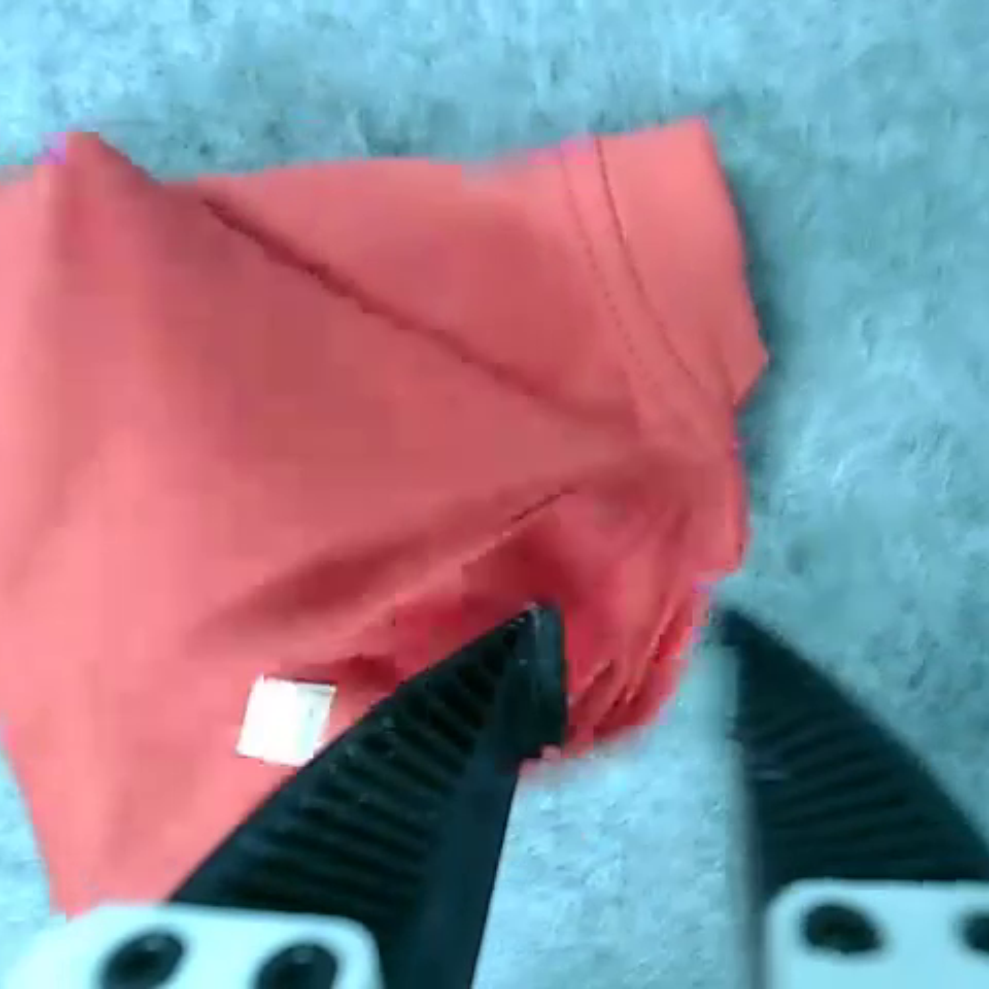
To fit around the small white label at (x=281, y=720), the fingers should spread 0.016 meters.
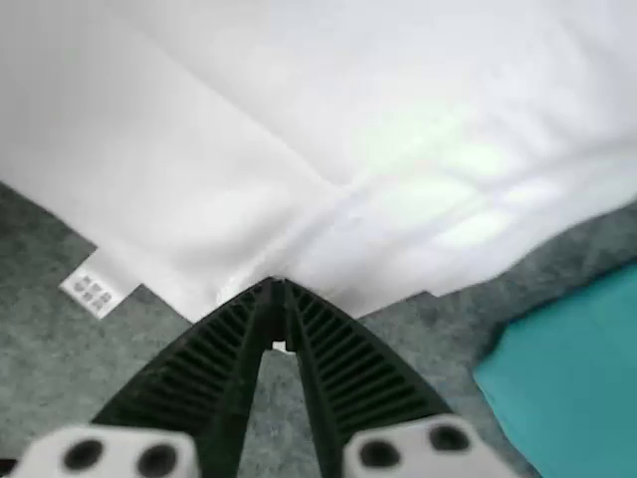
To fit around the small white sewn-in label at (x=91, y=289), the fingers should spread 0.018 meters.
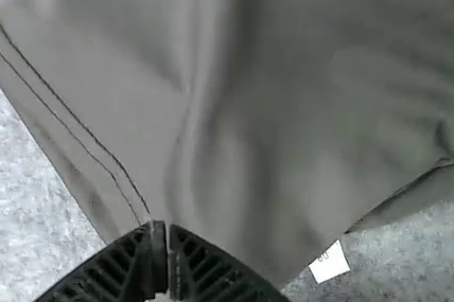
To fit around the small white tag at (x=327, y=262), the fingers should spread 0.016 meters.
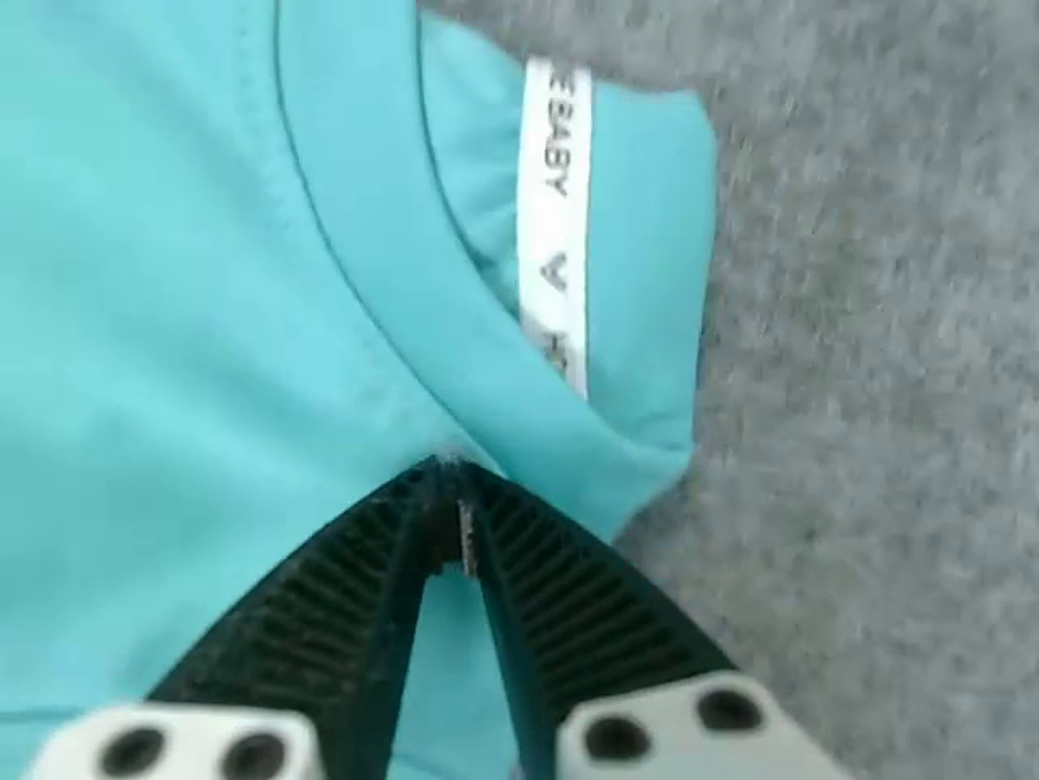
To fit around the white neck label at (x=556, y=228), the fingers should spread 0.013 meters.
